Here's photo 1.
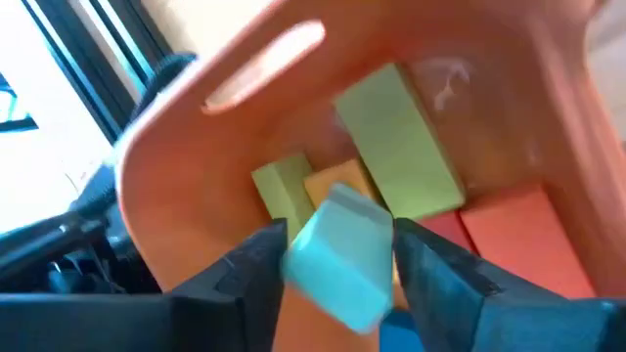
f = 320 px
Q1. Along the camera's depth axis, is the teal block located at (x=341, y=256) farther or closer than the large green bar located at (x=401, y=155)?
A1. closer

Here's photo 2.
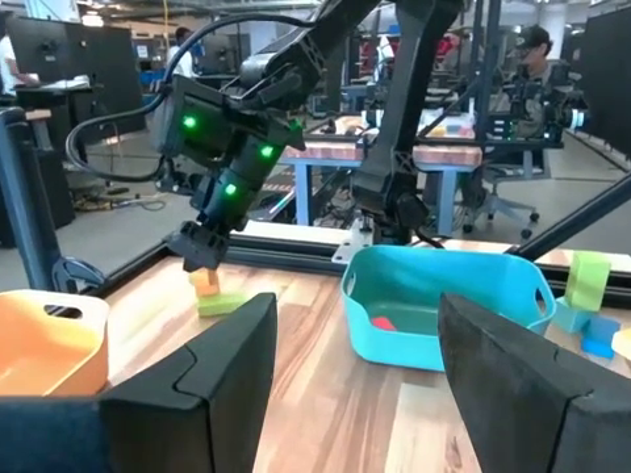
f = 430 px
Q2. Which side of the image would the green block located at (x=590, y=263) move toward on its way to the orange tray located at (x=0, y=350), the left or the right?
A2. left

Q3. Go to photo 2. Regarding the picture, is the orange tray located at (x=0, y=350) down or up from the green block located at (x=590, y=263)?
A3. down

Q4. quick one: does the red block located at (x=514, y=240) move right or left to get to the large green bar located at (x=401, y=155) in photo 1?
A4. left

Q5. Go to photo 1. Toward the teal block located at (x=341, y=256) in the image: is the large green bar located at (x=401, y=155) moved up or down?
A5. down

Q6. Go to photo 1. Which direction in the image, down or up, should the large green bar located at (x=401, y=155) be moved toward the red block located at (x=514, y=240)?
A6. down

